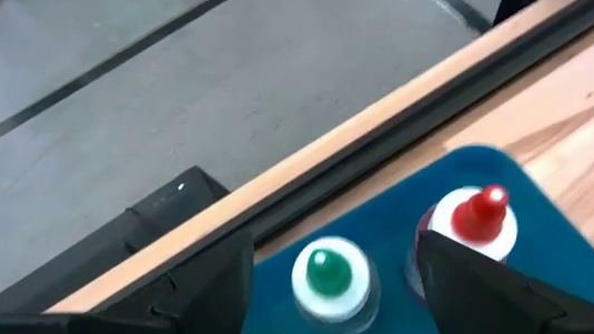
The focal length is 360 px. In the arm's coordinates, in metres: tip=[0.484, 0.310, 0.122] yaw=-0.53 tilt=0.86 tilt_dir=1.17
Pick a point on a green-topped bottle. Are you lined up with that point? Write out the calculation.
Green-topped bottle: at (330, 274)
Spot straight below the gripper: (339, 253)
Error right in the image ≈ -0.003 m
Error up in the image ≈ -0.006 m
Image right, in the arm's axes = (cos(yaw), sin(yaw)) = (cos(-0.53), sin(-0.53)) = (0.863, -0.506)
Image up, in the arm's axes = (-sin(yaw), cos(yaw)) = (0.506, 0.863)
Move = error right × image right + error up × image up = -0.003 × (0.863, -0.506) + (-0.006) × (0.506, 0.863) = (-0.006, -0.004) m
New position = tip + move = (0.484, 0.310) + (-0.006, -0.004) = (0.478, 0.306) m
Length of the move = √((-0.006)² + (-0.004)²) = 0.007 m
Lined up (within 0.02 m)? 0.007 < 0.02, so yes
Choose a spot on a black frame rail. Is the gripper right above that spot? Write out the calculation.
Black frame rail: at (391, 139)
Spot straight below the gripper: (339, 253)
Error right in the image ≈ 0.031 m
Error up in the image ≈ 0.099 m
Image right, in the arm's axes = (cos(yaw), sin(yaw)) = (cos(-0.53), sin(-0.53)) = (0.863, -0.506)
Image up, in the arm's axes = (-sin(yaw), cos(yaw)) = (0.506, 0.863)
Move = error right × image right + error up × image up = 0.031 × (0.863, -0.506) + 0.099 × (0.506, 0.863) = (0.077, 0.070) m
New position = tip + move = (0.484, 0.310) + (0.077, 0.070) = (0.561, 0.380) m
Length of the move = √(0.077² + 0.070²) = 0.104 m
Lined up (within 0.02 m)? 0.104 ≥ 0.02, so no
